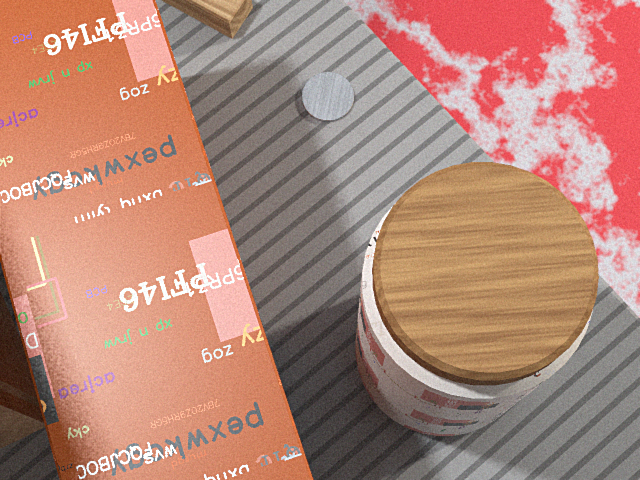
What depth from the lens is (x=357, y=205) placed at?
19.08 inches

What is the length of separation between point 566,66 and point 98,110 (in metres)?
0.903

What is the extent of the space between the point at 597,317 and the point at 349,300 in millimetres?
103

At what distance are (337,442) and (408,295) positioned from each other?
15.1 cm

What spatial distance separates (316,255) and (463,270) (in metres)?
0.159

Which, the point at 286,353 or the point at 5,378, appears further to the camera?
the point at 286,353

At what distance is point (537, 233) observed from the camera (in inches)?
12.93

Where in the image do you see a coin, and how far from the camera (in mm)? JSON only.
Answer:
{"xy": [327, 96], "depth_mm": 496}

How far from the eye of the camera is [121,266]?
1.031 ft

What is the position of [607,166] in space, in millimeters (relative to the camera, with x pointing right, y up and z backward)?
(287, 73, -1132)

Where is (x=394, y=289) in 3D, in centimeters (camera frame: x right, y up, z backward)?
(2.1, -1.4, -32.5)

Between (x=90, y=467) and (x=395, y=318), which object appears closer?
(x=90, y=467)

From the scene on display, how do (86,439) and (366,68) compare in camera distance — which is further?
(366,68)

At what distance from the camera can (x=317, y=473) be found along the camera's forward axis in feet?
1.495

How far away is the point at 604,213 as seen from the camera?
44.09 inches

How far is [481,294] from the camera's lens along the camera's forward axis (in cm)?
32.4

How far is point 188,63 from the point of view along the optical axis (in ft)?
1.649

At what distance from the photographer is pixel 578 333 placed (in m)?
0.322
